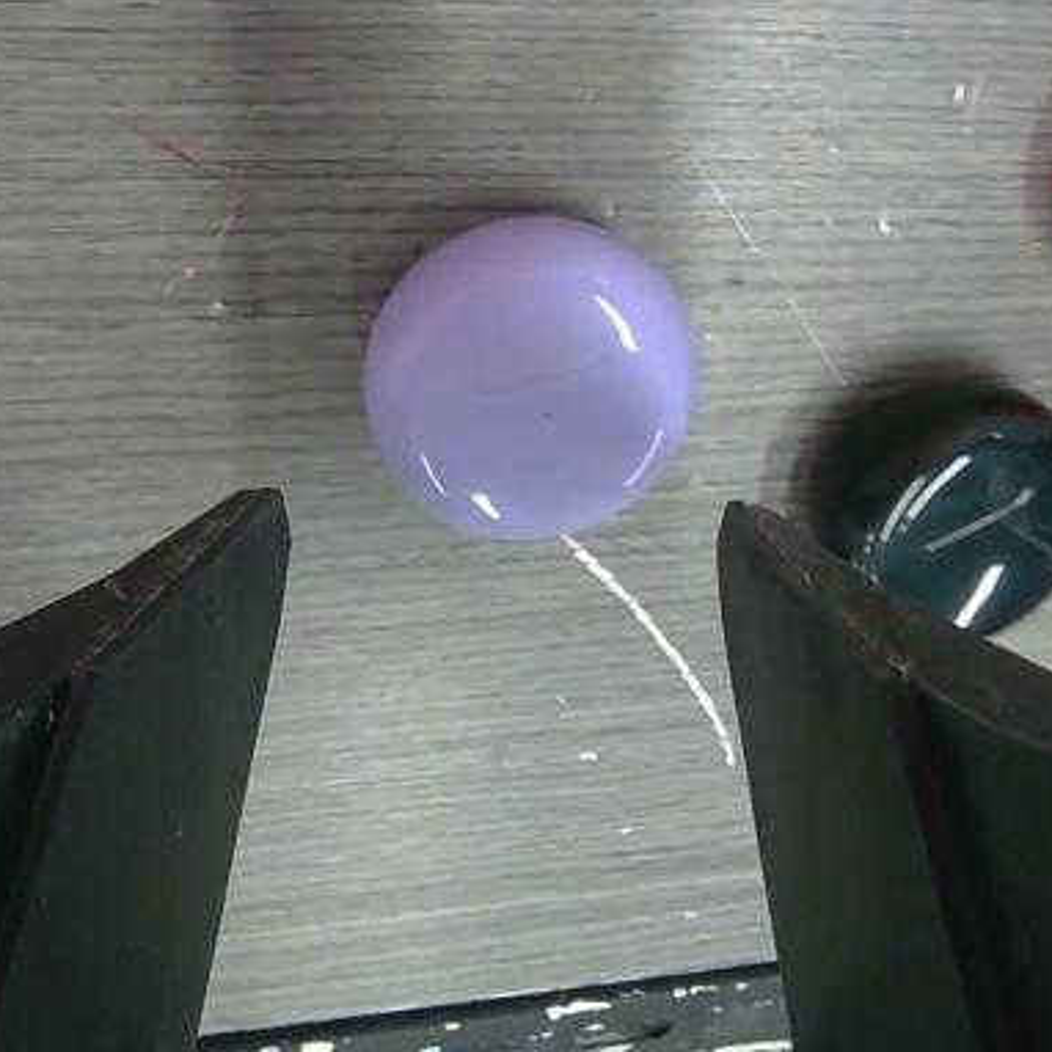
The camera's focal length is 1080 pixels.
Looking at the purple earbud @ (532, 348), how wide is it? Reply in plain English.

The purple earbud @ (532, 348) measures 4.7 centimeters across.

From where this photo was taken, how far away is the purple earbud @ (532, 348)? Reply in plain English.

From where the picture was taken, the purple earbud @ (532, 348) is about 14.7 centimeters away.

